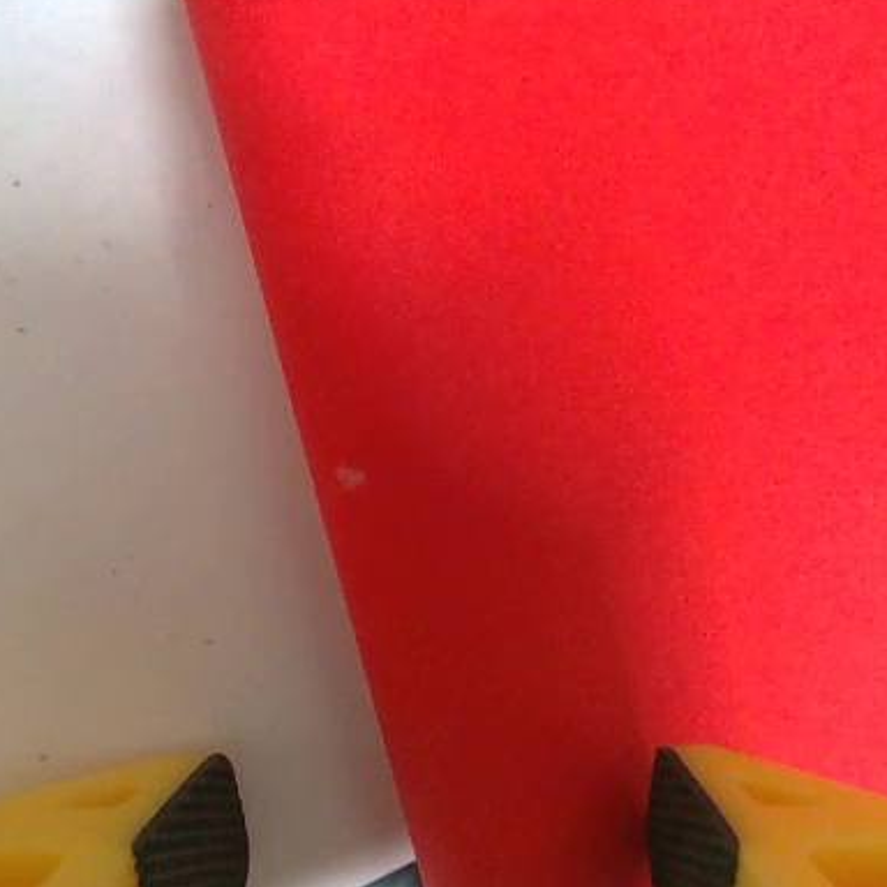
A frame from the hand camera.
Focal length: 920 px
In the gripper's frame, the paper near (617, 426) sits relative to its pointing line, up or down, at 3.2 cm up.
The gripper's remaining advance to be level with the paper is 1.9 cm.
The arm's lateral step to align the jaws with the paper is 1.9 cm to the right.
